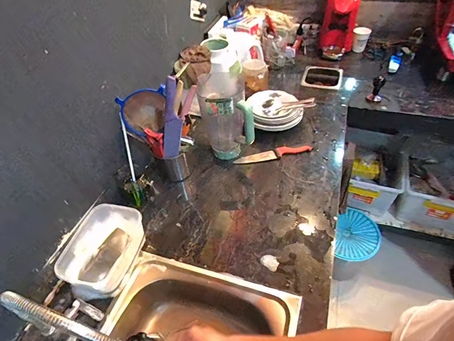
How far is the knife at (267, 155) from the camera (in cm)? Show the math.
Edge pixels: (234, 163), (309, 145)
Physical size across the view: about 25.0 cm
Apparent size = sqrt((309 - 234)^2 + (163 - 145)^2) = 77 px
Focal length: about 300 px
Distance from the camera = focal length * physical size / apparent size = 300 * 25.0 / 77 = 97.4 cm
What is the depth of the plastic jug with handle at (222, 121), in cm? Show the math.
Edge pixels: (212, 72), (237, 157)
Physical size across the view: about 27.4 cm
Apparent size = sqrt((237 - 212)^2 + (157 - 72)^2) = 89 px
Distance from the camera = focal length * physical size / apparent size = 300 * 27.4 / 89 = 92.4 cm
